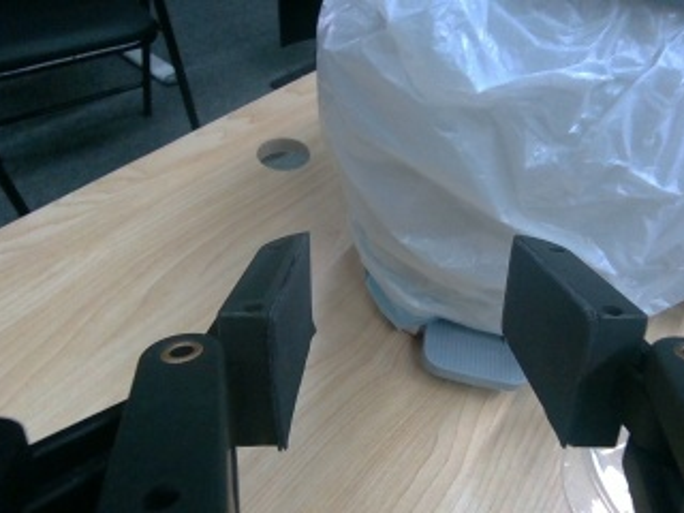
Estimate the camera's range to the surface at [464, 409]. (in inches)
I'd estimate 11.5 in.
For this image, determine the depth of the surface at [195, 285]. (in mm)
Depth: 340 mm.
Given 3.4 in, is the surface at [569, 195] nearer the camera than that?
No
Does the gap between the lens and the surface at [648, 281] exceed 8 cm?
Yes
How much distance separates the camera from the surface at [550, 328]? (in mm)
It's about 85 mm away.
